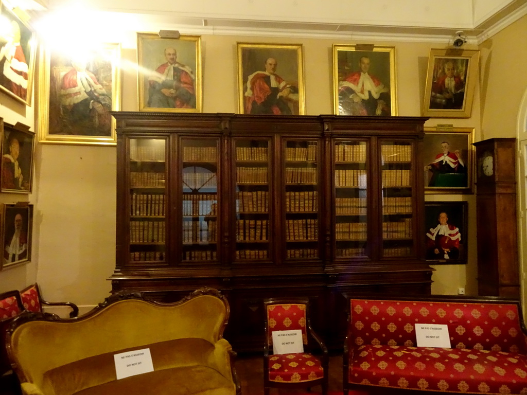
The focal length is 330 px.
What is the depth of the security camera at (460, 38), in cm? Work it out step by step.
Endpoints: (459, 30), (459, 47)
True span ~ 22.6 cm
Apparent span = 47 - 30 = 17 px
Distance from the camera = focal length * true span / apparent span = 330 * 22.6 / 17 = 438.7 cm
